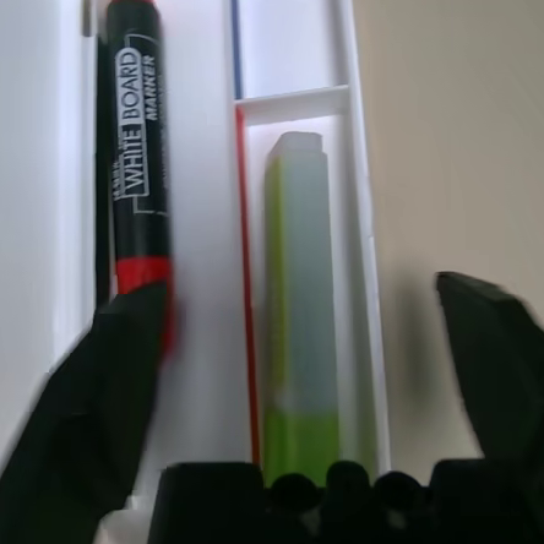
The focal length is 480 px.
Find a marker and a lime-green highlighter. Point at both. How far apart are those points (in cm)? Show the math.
Marker: pixel (140, 207), depth: about 14.8 cm
Lime-green highlighter: pixel (302, 393), depth: about 13.2 cm
Gap across the image: about 7.2 cm
Depth gap = 14.8 - 13.2 = 1.6 cm
Distance = sqrt(gap across the image^2 + depth gap^2) = sqrt(7.2^2 + 1.6^2) = 7.4 cm
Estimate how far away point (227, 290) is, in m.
0.15
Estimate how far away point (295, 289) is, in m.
0.14
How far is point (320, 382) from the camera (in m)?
0.13
